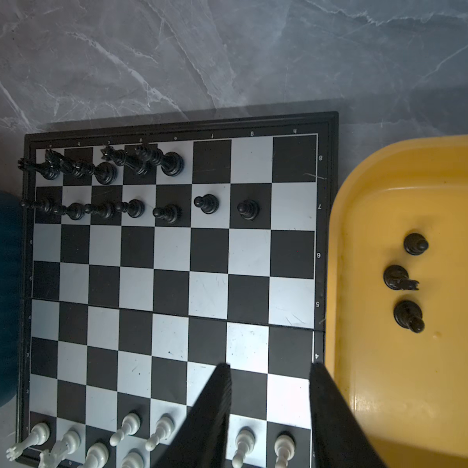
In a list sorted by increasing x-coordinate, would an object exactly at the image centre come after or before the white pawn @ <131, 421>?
after
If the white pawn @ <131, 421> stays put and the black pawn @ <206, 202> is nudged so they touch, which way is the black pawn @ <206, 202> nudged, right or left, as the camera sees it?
left
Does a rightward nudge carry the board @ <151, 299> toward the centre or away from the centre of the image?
toward the centre
